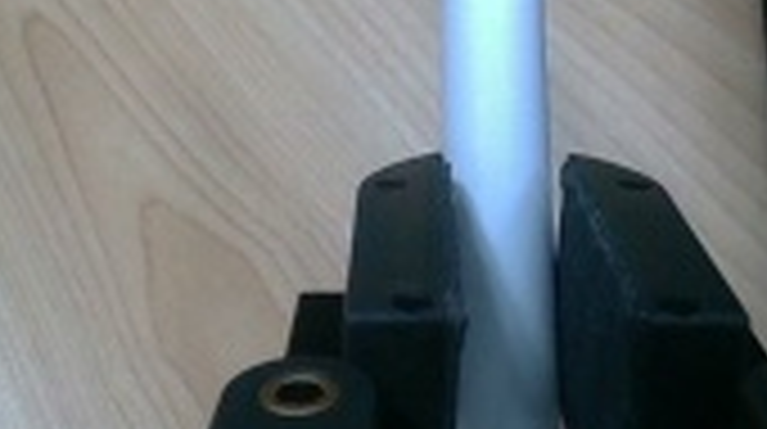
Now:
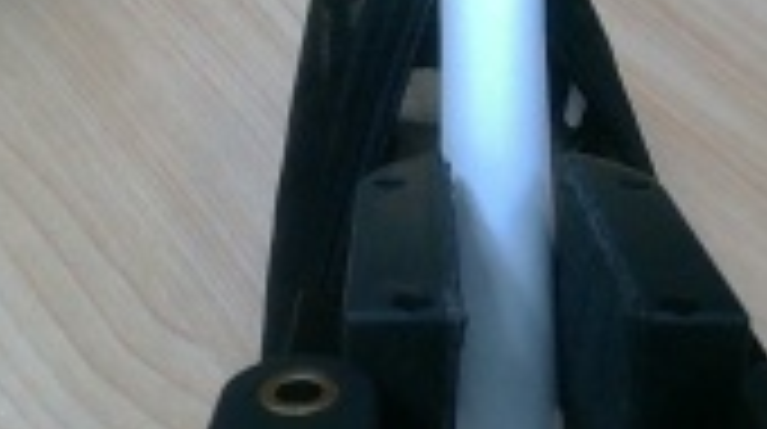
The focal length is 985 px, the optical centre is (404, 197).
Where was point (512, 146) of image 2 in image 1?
moved
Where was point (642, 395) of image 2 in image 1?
on the gripper
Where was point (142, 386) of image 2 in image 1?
out of view
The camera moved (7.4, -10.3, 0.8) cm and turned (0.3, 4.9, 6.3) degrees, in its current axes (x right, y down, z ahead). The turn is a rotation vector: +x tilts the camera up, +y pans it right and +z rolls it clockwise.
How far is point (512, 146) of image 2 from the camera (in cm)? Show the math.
Same point in image 1: it moved, so can't triangulate
Depth ≈ 11.0 cm
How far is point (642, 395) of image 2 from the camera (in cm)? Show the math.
Same point in image 1: it moves with the camera, so can't triangulate
Depth ≈ 7.6 cm
